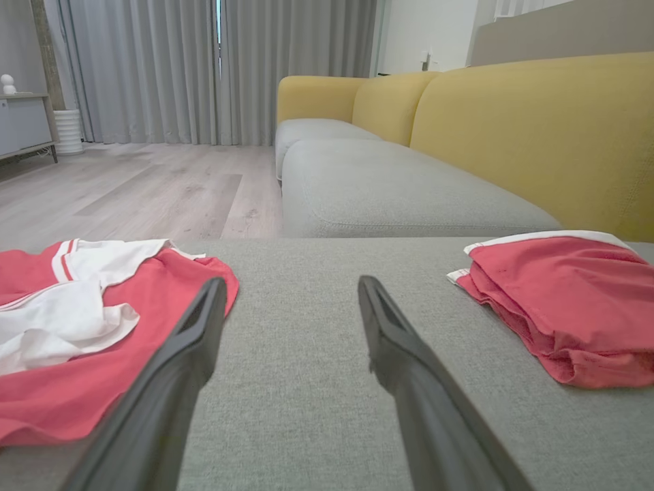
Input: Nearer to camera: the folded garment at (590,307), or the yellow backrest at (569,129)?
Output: the folded garment
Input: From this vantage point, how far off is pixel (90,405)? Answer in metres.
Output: 0.169 metres
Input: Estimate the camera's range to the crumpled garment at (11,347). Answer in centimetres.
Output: 17.9 centimetres
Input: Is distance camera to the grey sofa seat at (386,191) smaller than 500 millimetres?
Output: no
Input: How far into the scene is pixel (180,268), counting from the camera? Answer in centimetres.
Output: 31.3 centimetres
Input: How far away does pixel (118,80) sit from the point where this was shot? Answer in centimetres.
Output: 309.1 centimetres
